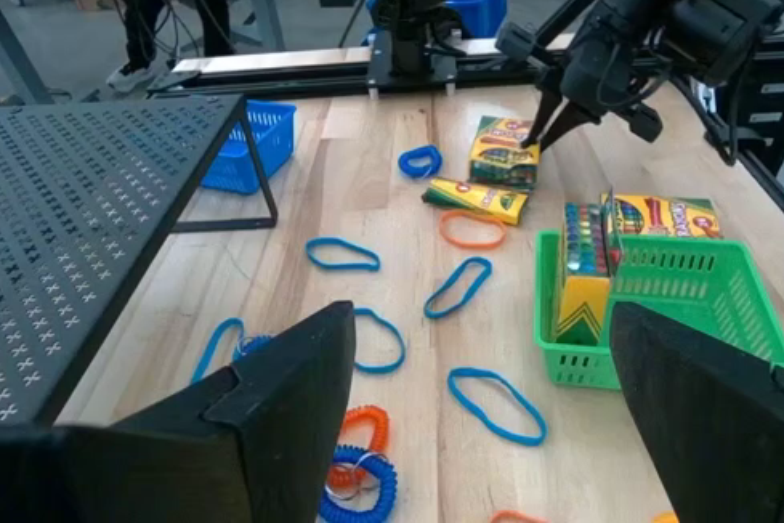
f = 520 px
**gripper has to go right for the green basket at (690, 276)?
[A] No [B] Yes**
[B] Yes

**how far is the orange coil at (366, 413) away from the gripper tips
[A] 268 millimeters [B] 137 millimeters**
[A] 268 millimeters

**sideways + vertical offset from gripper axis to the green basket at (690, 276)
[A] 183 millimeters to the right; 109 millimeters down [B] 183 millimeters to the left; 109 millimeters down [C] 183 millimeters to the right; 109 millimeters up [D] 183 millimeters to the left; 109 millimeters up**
[A] 183 millimeters to the right; 109 millimeters down

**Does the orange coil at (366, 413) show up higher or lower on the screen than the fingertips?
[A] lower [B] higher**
[A] lower

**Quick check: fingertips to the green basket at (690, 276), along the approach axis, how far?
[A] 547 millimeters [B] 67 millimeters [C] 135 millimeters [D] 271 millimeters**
[D] 271 millimeters

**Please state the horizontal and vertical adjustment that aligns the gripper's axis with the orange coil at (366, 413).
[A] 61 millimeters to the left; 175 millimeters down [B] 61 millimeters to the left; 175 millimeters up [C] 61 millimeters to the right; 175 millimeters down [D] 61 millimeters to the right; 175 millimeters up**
[A] 61 millimeters to the left; 175 millimeters down

